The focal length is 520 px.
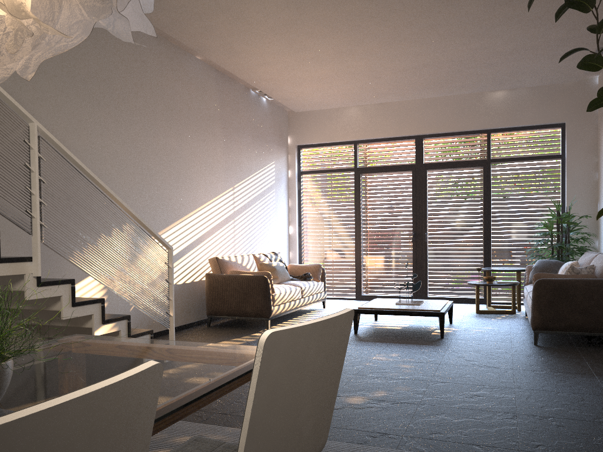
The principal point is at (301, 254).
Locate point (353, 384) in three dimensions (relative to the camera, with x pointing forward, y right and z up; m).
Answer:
(3.98, 0.40, -0.99)

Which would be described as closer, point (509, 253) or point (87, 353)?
point (87, 353)

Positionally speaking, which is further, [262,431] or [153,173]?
[153,173]

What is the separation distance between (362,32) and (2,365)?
5.53m

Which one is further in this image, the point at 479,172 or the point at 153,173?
the point at 479,172

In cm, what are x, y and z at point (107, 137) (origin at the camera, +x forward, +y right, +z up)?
(533, -198, 120)

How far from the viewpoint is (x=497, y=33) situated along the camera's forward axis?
591 centimetres

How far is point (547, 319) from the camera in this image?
5.25 meters

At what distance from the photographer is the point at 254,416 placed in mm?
1090

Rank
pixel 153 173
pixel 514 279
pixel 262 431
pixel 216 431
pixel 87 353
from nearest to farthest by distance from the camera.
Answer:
pixel 262 431
pixel 87 353
pixel 216 431
pixel 153 173
pixel 514 279

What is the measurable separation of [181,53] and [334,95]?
271cm

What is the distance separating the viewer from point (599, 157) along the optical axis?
7923 millimetres

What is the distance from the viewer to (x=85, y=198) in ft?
12.4

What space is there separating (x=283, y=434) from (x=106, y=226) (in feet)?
10.5

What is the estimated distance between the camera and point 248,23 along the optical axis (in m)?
5.55

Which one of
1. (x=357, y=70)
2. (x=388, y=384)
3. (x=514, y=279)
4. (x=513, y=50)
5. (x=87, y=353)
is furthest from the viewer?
(x=514, y=279)

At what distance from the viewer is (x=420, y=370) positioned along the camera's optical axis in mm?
4378

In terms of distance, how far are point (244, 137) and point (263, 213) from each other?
1.34 metres

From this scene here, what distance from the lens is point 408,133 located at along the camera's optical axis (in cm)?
903

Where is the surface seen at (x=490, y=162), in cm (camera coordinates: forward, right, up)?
(866, 314, 153)

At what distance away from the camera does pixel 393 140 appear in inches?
363

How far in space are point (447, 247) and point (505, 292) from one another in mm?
1194

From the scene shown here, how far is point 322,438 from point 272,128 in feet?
27.0
